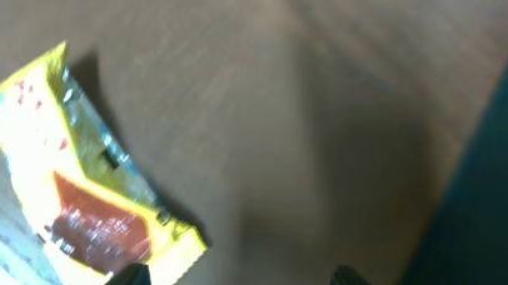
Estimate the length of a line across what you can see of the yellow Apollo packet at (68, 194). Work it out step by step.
Actual size ≈ 4.8 cm
Edges: (29, 222), (126, 154)
Size in the image = √((126 - 29)² + (222 - 154)²) = 118 px
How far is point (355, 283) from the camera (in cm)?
8.2
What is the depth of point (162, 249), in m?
0.158
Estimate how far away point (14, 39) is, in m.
0.184
